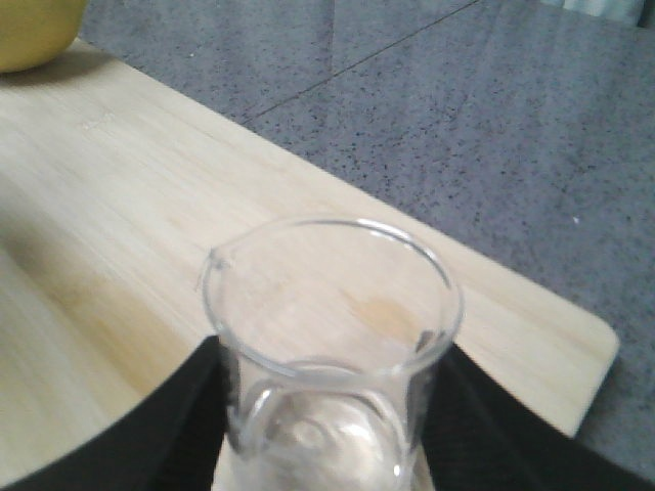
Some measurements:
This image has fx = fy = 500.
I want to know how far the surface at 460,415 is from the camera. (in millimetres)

roughly 89 millimetres

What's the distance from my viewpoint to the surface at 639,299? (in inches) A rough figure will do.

roughly 8 inches

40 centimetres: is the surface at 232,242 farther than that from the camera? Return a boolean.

false

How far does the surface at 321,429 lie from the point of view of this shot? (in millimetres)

roughly 128 millimetres

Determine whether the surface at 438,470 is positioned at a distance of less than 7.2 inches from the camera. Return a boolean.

true

